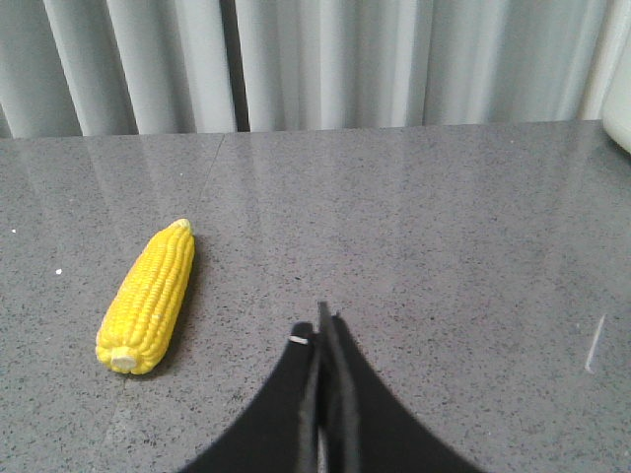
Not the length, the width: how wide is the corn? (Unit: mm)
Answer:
Around 46 millimeters across.
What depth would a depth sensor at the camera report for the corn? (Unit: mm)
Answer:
Maybe 347 millimeters.
